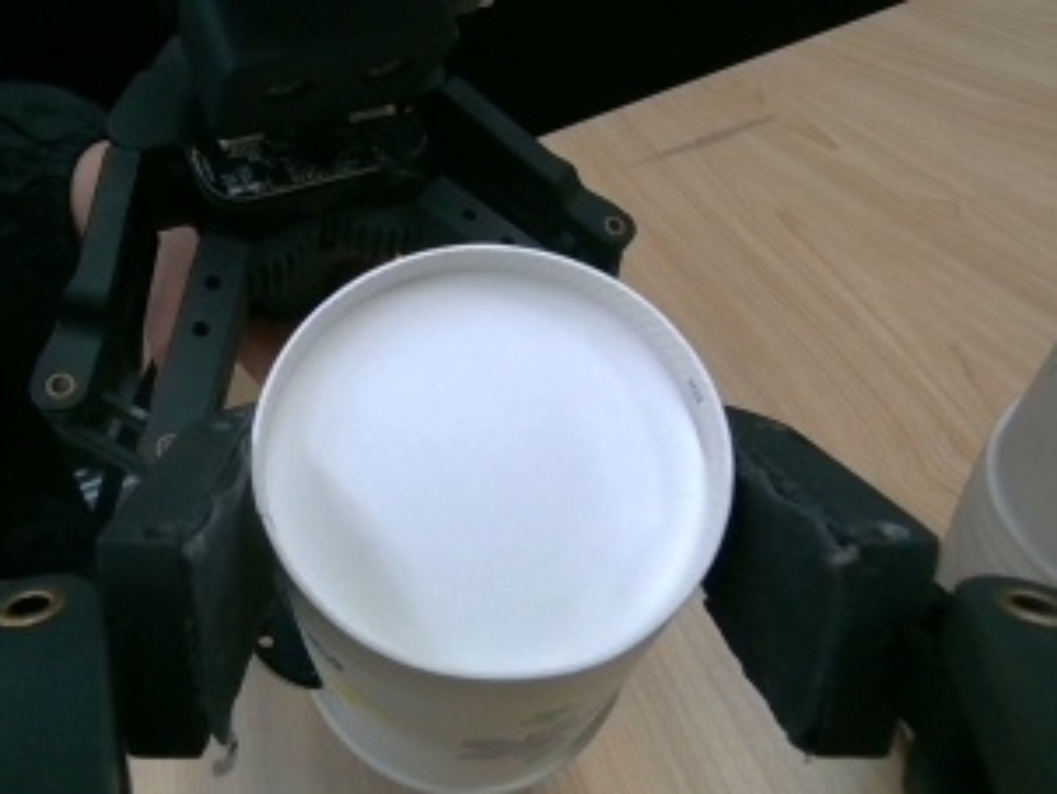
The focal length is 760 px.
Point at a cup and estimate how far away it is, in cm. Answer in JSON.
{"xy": [495, 456], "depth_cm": 8.7}
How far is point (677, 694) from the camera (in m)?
0.24
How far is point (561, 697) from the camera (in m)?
0.08
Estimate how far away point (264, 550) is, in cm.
9.0
